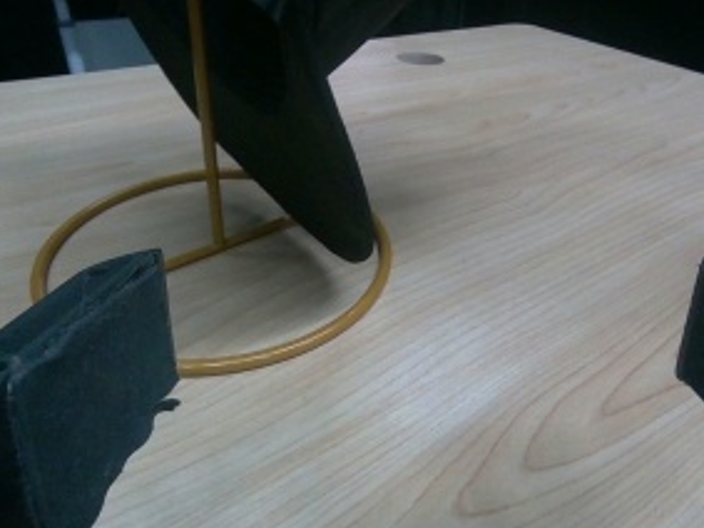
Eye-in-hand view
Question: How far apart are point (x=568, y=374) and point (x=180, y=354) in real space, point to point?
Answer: 14.5 cm

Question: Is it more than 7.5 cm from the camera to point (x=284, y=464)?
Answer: yes

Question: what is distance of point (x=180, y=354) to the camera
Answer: 20.3 cm

